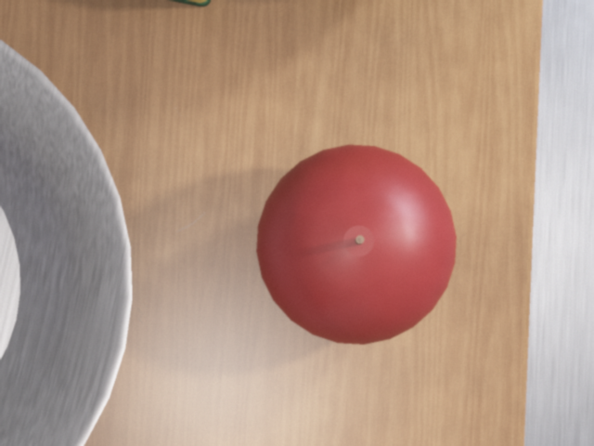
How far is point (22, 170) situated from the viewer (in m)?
0.446

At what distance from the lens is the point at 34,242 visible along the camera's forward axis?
447mm

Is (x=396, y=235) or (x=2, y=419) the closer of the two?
(x=396, y=235)

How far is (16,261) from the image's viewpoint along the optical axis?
450 mm

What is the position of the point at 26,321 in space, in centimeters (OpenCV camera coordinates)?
(-9.6, 3.5, 44.7)

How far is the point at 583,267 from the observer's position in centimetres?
138.5

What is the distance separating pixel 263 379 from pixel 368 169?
0.314 feet

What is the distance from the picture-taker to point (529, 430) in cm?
137.6

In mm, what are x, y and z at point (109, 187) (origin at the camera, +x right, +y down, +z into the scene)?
(-65, -12, 432)

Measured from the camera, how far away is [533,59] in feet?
1.494

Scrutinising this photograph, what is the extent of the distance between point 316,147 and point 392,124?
0.094 feet

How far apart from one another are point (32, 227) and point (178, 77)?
75 mm

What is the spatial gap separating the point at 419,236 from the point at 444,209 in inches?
0.71

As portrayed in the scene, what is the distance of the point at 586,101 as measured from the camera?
1395 millimetres

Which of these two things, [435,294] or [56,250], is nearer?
[435,294]

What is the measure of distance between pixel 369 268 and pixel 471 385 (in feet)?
0.271

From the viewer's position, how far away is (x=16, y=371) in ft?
1.460

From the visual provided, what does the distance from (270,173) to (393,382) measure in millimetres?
87

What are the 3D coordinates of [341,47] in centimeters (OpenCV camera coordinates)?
(1.6, -6.4, 45.7)

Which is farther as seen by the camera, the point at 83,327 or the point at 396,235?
the point at 83,327

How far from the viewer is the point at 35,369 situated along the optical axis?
442mm
